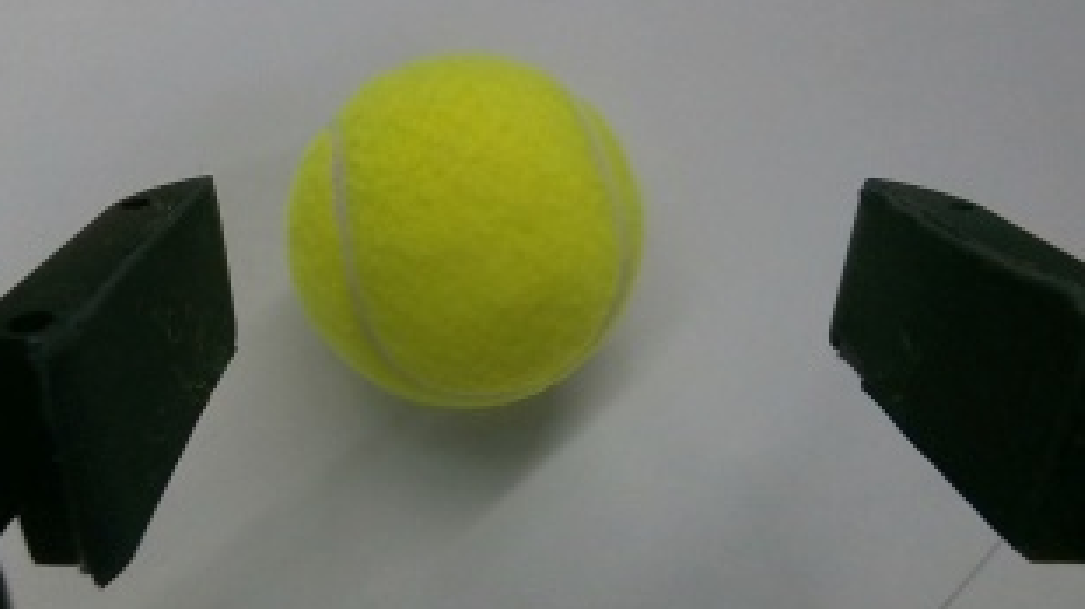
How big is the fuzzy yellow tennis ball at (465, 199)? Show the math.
Actual size ≈ 6.0 cm
Edges: (465, 57), (465, 404)
Size in pixels = 404 - 57 = 347 px
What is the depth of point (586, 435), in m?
0.17
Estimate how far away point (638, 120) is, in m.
0.21
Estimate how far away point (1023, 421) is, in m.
0.07
